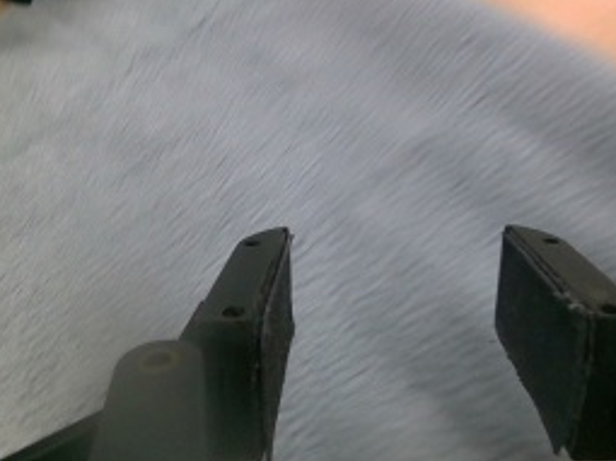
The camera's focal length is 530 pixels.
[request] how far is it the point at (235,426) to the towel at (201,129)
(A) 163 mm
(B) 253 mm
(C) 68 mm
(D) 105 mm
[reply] A
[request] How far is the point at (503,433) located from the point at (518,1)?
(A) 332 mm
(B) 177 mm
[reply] B
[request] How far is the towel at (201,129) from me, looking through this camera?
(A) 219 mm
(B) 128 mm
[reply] A
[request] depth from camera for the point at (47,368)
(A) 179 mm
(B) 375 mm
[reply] A
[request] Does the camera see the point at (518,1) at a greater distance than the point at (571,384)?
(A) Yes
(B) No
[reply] A
